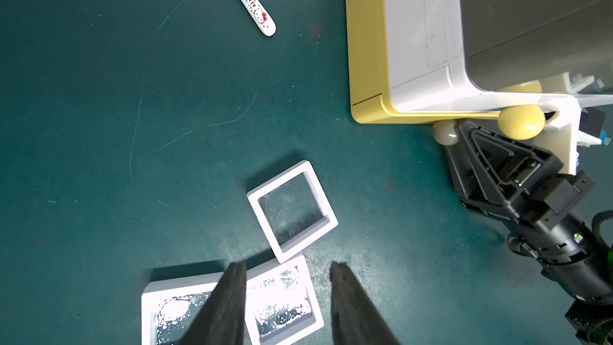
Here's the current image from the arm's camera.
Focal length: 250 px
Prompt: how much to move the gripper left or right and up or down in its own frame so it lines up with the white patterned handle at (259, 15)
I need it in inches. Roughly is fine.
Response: Left 1 in / up 3 in

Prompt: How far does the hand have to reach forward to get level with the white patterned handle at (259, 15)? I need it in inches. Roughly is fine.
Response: 8 in

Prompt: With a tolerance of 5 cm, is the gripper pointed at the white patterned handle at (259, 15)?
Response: No

